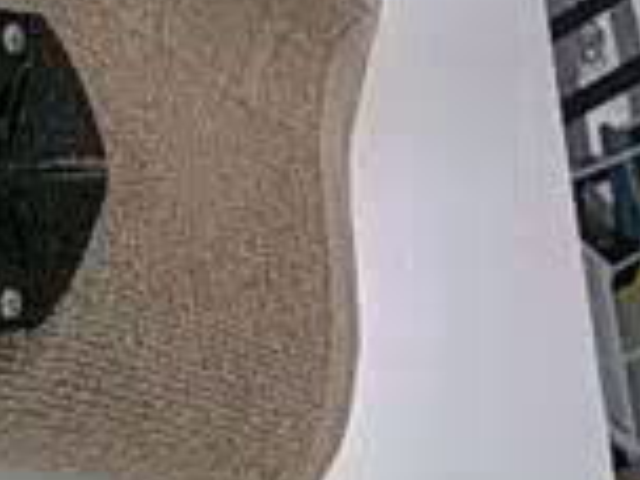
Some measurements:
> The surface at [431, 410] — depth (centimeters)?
It's about 32.4 cm away.
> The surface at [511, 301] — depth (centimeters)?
It's about 39.5 cm away.
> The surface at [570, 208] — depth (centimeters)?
It's about 47.8 cm away.
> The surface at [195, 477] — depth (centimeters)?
It's about 23.1 cm away.
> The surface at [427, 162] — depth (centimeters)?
It's about 39.6 cm away.
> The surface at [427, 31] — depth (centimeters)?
It's about 45.0 cm away.
